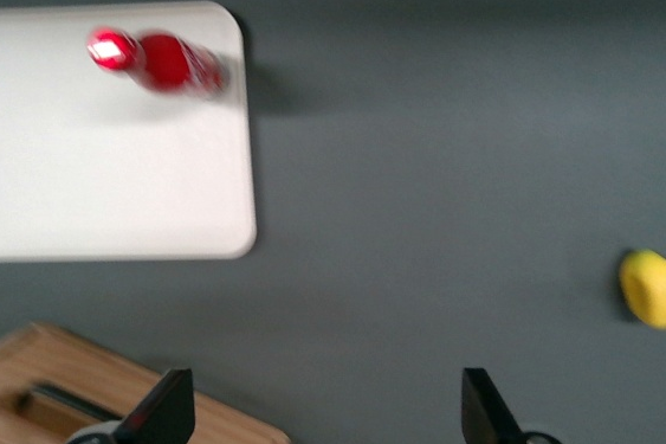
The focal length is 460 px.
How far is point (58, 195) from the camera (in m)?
0.503
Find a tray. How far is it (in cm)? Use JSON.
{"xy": [86, 173], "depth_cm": 49.7}
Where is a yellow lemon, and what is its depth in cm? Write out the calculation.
Location: (653, 289)
Opposite edges: (642, 250), (665, 329)
Size in pixels = √((665 − 642)² + (329 − 250)²) = 82 px
Physical size ≈ 8.5 cm
Distance from the camera = focal length × physical size ÷ size in pixels = 460 × 8.5 ÷ 82 = 47.7 cm
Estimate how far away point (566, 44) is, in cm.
46.3
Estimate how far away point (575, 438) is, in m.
0.552
